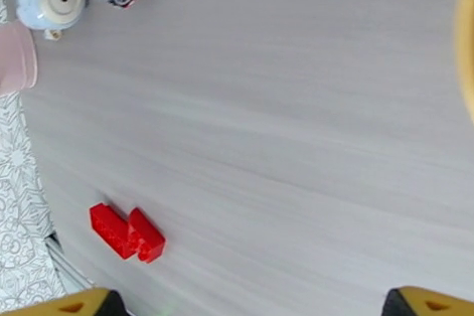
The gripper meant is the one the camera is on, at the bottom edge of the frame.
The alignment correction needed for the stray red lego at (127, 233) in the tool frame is 142 mm to the left and 225 mm down.
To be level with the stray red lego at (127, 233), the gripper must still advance 247 mm.
